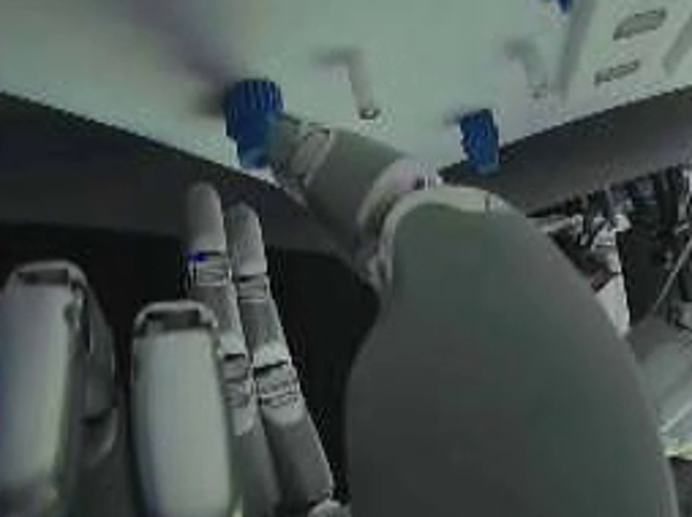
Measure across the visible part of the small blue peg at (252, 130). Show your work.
Real span ≈ 2.7 cm
Edges: (252, 80), (252, 167)
Span in pixels = 167 − 80 = 87 px
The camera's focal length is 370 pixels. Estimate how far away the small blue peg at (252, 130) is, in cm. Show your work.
Distance = focal length × real span / span in pixels = 370 × 2.7 / 87 = 11.5 cm
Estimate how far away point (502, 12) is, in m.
0.113
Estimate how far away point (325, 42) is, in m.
0.114
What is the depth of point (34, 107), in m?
0.090
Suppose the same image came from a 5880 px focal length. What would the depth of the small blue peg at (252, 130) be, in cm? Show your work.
Distance = focal length × real span / span in pixels = 5880 × 2.7 / 87 = 182.5 cm
